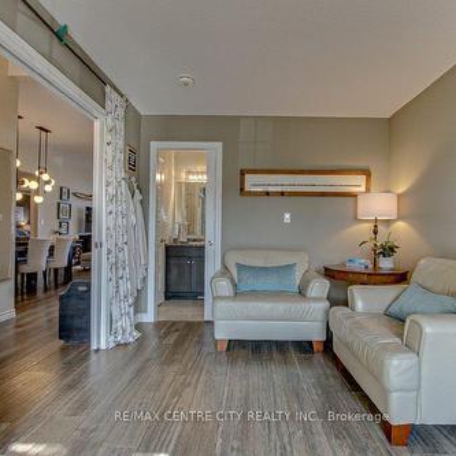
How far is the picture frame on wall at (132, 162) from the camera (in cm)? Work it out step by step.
Edge pixels: (131, 145), (131, 175)
Physical size ~ 33.1 cm
Apparent size = 175 - 145 = 30 px
Focal length ~ 340 px
Distance from the camera = focal length * physical size / apparent size = 340 * 33.1 / 30 = 375.1 cm
